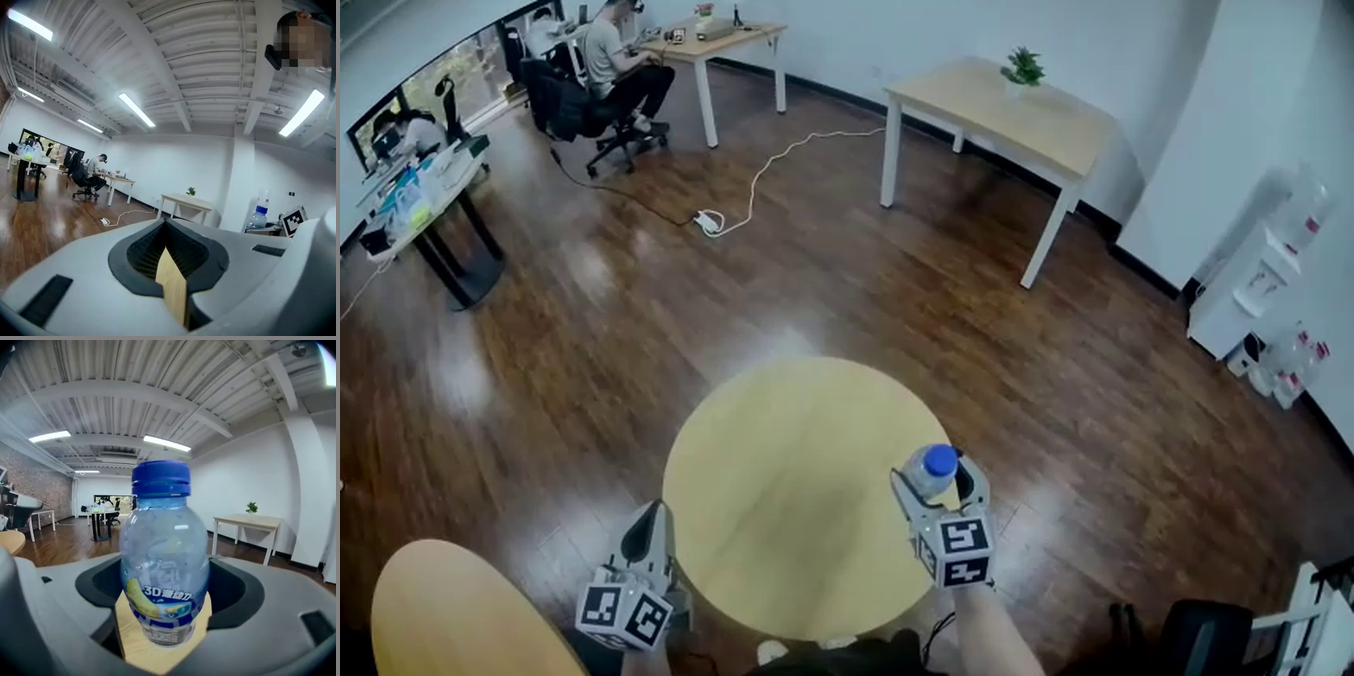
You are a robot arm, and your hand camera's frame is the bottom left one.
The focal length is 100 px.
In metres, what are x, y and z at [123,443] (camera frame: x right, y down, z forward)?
(-1.206, -1.784, 2.315)

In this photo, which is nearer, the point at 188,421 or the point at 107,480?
the point at 188,421

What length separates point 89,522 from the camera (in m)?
3.569

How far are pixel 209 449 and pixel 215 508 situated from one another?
169.3cm

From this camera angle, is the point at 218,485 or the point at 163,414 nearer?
the point at 163,414

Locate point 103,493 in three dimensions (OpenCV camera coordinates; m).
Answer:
(-3.408, -0.746, 4.669)

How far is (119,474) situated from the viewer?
467.2 centimetres

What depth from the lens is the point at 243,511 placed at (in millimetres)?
1938

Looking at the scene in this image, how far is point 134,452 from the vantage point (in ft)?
10.977

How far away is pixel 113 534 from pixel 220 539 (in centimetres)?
291.1

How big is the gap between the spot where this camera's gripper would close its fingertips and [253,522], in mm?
1389

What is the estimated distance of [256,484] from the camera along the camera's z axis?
63.98 inches

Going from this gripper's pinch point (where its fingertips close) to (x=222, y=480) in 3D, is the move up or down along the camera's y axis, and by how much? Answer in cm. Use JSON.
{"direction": "up", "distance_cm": 75.5}

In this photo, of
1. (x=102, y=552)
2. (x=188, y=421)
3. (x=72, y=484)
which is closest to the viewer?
(x=102, y=552)

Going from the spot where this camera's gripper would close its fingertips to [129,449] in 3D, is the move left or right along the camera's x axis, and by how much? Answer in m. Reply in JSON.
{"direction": "left", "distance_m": 1.364}

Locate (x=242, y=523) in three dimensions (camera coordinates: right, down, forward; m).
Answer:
(0.946, 0.196, 1.101)

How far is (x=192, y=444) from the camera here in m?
2.855

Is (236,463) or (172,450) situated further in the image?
(172,450)

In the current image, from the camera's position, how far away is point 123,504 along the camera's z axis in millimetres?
5131

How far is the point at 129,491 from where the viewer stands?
525.3 cm

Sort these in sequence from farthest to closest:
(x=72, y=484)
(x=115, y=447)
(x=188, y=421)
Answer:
1. (x=72, y=484)
2. (x=115, y=447)
3. (x=188, y=421)

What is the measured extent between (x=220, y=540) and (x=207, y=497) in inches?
50.06

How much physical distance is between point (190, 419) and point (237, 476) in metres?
1.662

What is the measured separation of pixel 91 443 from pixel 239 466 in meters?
3.745

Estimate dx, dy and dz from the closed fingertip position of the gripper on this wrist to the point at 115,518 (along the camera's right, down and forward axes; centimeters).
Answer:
(-236.6, 44.1, 404.6)

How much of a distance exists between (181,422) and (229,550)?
9.845 ft

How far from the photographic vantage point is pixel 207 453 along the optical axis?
8.748 feet
